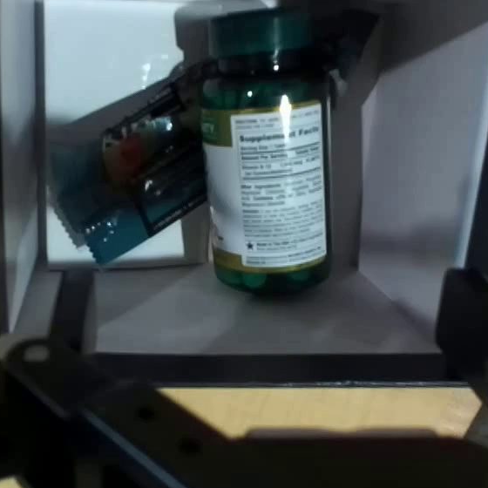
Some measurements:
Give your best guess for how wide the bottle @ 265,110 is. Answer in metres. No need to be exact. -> 0.05 m
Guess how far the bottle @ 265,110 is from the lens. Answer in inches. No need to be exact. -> 9 in
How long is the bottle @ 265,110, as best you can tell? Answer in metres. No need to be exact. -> 0.11 m
